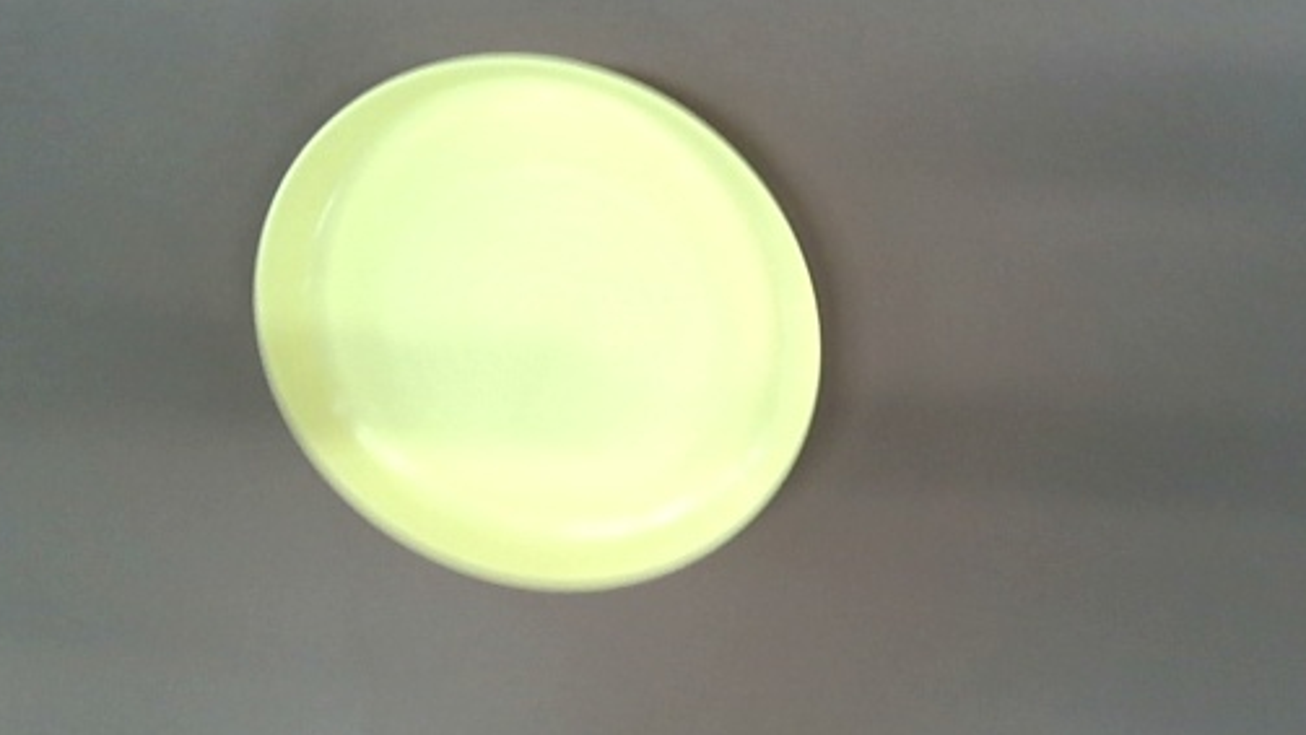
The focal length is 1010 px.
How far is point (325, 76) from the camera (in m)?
0.305
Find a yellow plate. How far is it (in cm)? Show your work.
Position in the image: (541, 338)
Edges: (333, 118), (741, 525)
Apparent size = √((741 − 333)² + (525 − 118)²) = 576 px
Actual size ≈ 18.4 cm
Distance = focal length × actual size / apparent size = 1010 × 18.4 / 576 = 32.3 cm
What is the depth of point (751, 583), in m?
0.382
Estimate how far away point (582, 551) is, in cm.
37.1
